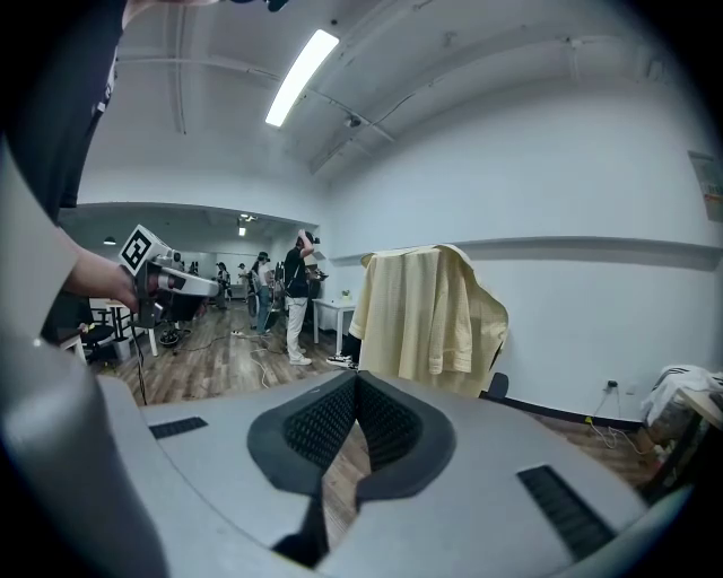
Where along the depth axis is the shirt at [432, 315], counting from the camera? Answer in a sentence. It's 0.41 m away.
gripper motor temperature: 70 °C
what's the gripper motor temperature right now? 70 °c
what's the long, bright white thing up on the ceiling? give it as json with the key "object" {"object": "ceiling light"}
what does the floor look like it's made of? wood or wood-look planks
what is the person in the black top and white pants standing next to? they're standing next to a white table.
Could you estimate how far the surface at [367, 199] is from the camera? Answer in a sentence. I'd say 2.50 m.
